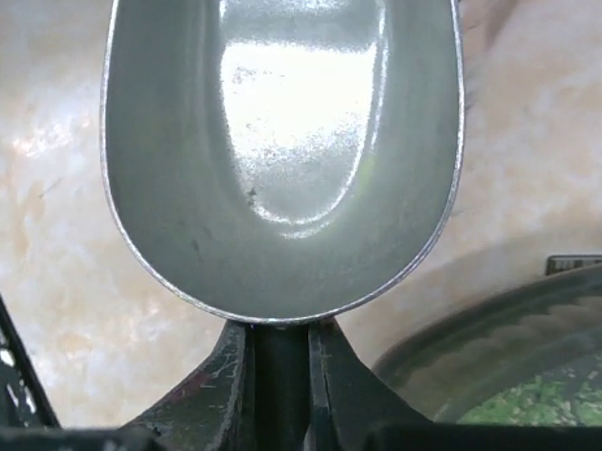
<question>Point to a metal scoop, then give the depth in millimetres.</question>
<answer>column 284, row 111, 151 mm</answer>
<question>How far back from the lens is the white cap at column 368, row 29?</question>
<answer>I can't spot any white cap.</answer>
